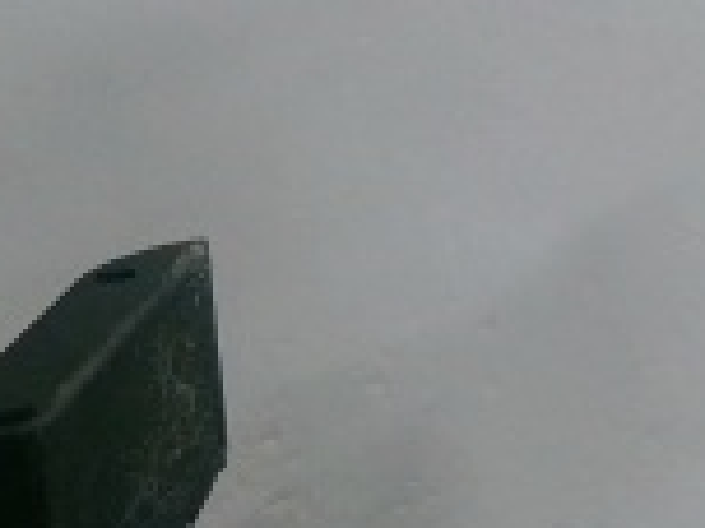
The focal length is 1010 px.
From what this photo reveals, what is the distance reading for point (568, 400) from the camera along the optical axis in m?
0.15

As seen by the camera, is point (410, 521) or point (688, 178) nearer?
point (410, 521)

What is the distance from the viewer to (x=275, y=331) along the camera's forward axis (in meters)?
0.15

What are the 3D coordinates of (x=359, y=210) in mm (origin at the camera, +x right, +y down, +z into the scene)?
(2, -8, 162)

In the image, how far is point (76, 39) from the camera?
0.568ft

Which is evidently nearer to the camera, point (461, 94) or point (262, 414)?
point (262, 414)

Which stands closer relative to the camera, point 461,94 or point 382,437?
point 382,437

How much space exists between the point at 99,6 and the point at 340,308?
2.62 inches

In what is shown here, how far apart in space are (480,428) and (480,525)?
0.048 ft

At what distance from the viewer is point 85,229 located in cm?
15.7

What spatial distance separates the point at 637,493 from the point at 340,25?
3.67 inches

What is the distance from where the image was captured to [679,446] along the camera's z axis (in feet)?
0.48

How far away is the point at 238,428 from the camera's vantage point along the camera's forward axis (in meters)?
0.14

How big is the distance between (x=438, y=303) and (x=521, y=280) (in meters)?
0.01

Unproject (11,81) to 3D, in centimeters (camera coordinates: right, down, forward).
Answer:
(-5.2, -2.8, 16.9)

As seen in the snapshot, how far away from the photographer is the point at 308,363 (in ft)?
0.49

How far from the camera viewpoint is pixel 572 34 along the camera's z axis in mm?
181

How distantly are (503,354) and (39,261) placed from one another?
0.07 m

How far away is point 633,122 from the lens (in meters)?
0.17

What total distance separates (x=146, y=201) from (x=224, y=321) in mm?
23

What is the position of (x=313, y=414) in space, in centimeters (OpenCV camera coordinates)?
(-0.5, 2.2, 14.6)
